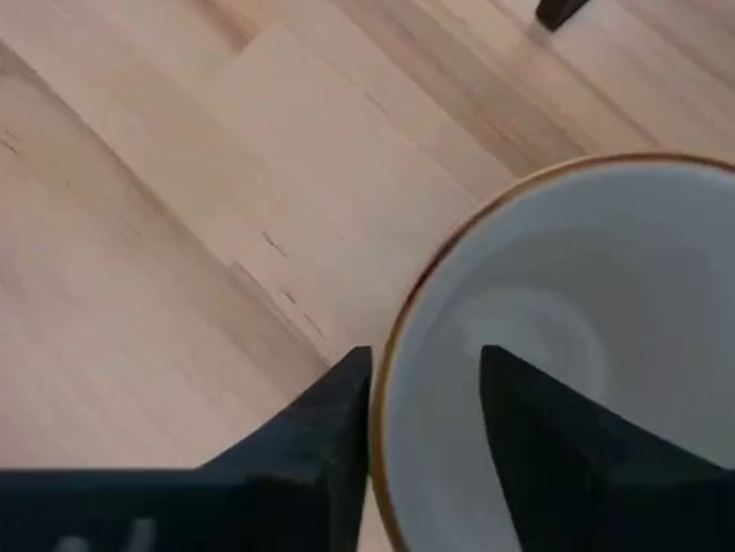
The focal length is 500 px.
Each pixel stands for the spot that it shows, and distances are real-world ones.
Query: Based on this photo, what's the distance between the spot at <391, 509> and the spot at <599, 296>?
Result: 8.6 cm
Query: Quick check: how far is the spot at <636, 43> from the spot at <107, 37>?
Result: 23.4 cm
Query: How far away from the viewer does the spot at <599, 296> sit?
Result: 13.3 cm
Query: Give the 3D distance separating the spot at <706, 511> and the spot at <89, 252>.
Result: 23.1 cm
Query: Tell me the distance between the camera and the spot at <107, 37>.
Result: 22.7 cm
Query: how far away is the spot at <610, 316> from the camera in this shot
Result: 13.6 cm
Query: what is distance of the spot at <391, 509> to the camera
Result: 8.2 cm
